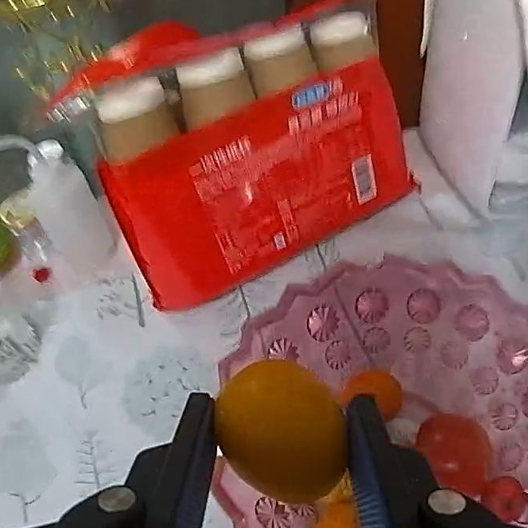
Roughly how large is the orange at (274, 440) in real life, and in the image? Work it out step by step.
True span ~ 3.0 cm
Edges: (239, 476), (328, 387)
Apparent span = sqrt((328 - 239)**2 + (476 - 387)**2) = 126 px
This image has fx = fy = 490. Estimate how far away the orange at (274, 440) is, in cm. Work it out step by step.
Distance = focal length * true span / apparent span = 490 * 3.0 / 126 = 11.7 cm
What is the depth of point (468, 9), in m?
0.344
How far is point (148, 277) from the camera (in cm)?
42.0
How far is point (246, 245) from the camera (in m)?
0.422
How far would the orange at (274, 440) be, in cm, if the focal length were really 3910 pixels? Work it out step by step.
Distance = focal length * true span / apparent span = 3910 * 3.0 / 126 = 93.1 cm
